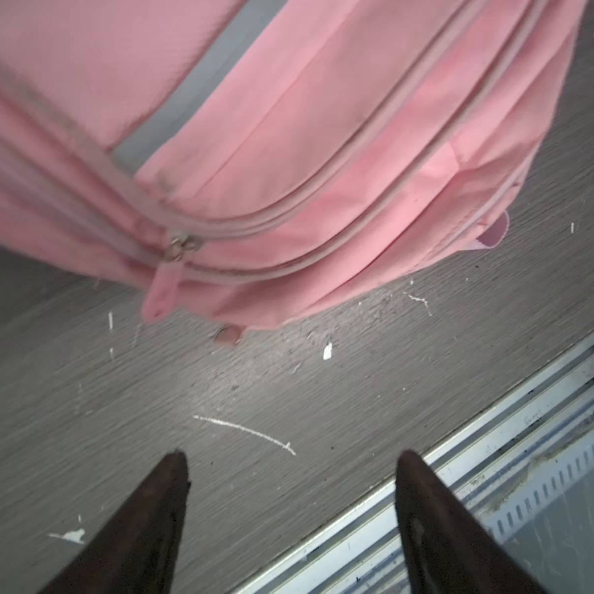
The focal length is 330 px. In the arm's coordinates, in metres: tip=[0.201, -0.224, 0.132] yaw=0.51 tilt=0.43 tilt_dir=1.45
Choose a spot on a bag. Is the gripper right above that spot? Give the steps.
Bag: pixel (264, 154)
Where the gripper would land: (231, 348)
Error right in the image ≈ 0.005 m
Error up in the image ≈ 0.092 m
Image right, in the arm's axes = (cos(yaw), sin(yaw)) = (cos(0.51), sin(0.51)) = (0.873, 0.488)
Image up, in the arm's axes = (-sin(yaw), cos(yaw)) = (-0.488, 0.873)
Move = error right × image right + error up × image up = 0.005 × (0.873, 0.488) + 0.092 × (-0.488, 0.873) = (-0.041, 0.083) m
Goal = tip + move = (0.201, -0.224) + (-0.041, 0.083) = (0.160, -0.141) m
Distance to move = √((-0.041)² + 0.083²) = 0.093 m
Lined up (within 0.02 m)? 0.093 ≥ 0.02, so no
